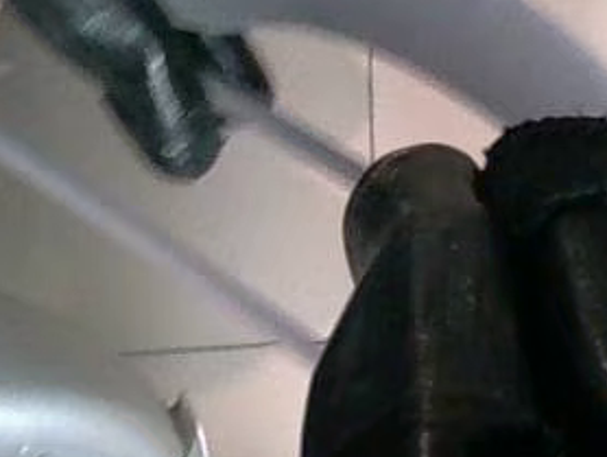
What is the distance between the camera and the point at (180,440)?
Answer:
The range from the camera to the point at (180,440) is 18.2 inches.
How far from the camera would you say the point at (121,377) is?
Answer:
In this image, the depth of the point at (121,377) is roughly 16.2 inches.
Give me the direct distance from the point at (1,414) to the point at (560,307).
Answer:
Measured in 3D, the distance from the point at (1,414) to the point at (560,307) is 12.4 inches.
